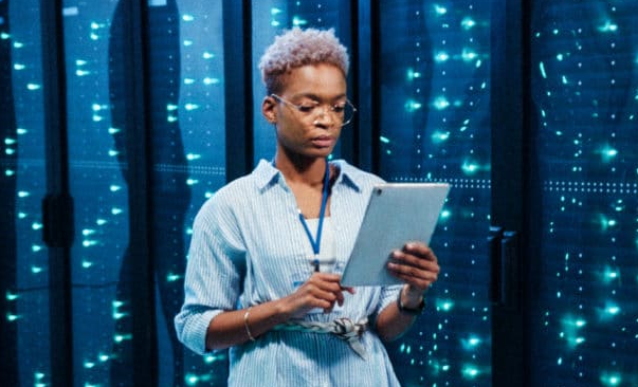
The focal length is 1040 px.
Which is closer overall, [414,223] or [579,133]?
[414,223]

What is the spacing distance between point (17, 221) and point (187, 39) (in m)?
1.41

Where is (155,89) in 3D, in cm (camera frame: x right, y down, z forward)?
(-60, -38, 388)

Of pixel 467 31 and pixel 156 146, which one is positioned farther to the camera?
pixel 156 146

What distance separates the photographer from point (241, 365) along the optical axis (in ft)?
6.32

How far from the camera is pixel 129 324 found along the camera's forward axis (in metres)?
4.07

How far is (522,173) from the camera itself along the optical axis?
2580mm

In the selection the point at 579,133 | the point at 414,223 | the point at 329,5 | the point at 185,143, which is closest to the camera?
the point at 414,223

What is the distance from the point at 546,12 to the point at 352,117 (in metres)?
0.69

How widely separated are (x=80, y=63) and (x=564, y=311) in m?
2.43

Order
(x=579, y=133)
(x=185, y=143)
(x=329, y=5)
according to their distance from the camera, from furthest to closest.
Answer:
1. (x=185, y=143)
2. (x=329, y=5)
3. (x=579, y=133)

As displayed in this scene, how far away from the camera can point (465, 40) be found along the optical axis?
2.79 meters

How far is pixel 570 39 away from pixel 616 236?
1.64ft

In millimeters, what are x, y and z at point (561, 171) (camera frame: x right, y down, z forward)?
(608, -55, 2575)

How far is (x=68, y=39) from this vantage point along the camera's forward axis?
431 cm

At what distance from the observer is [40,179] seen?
448 centimetres

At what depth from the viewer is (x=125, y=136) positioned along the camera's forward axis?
4.02 m

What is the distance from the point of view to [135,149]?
3.88 m

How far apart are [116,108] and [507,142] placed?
6.39ft

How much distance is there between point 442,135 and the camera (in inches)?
112

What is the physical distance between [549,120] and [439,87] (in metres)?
0.38

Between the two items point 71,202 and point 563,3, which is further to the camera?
point 71,202

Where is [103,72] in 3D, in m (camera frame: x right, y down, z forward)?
(-0.84, -0.47, 4.14)
